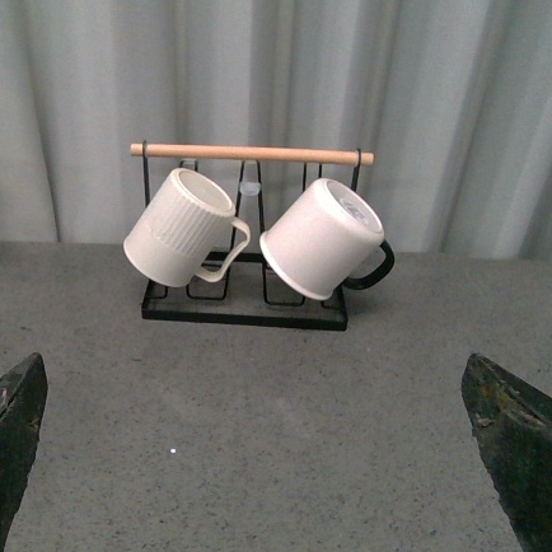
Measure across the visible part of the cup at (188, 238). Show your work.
Actual span ≈ 11.4 cm
Edge pixels: (158, 283), (222, 189)
Apparent span = sqrt((222 - 158)^2 + (283 - 189)^2) = 114 px
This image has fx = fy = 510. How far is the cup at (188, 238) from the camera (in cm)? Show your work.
Depth = focal length * actual span / apparent span = 510 * 11.4 / 114 = 51.0 cm
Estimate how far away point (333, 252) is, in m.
0.47
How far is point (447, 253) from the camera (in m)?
0.71
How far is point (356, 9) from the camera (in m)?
0.55
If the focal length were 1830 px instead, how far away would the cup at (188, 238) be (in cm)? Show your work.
Depth = focal length * actual span / apparent span = 1830 * 11.4 / 114 = 183.0 cm
